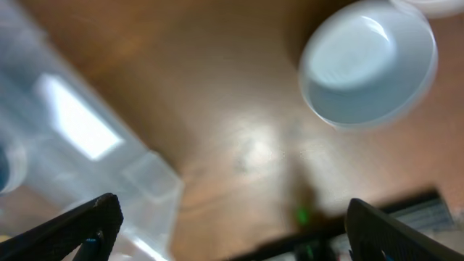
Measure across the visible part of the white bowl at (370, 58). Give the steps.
Real size ≈ 14.3 cm
Edge pixels: (300, 64), (436, 64)
Size in pixels = 436 − 300 = 136 px
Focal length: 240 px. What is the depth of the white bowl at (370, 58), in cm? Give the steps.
Distance from the camera = focal length × real size ÷ size in pixels = 240 × 14.3 ÷ 136 = 25.2 cm
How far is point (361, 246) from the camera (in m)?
0.084
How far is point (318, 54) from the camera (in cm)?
25.9
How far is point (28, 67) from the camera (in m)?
0.292
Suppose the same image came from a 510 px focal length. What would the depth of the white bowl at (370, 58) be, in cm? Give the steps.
Distance from the camera = focal length × real size ÷ size in pixels = 510 × 14.3 ÷ 136 = 53.6 cm
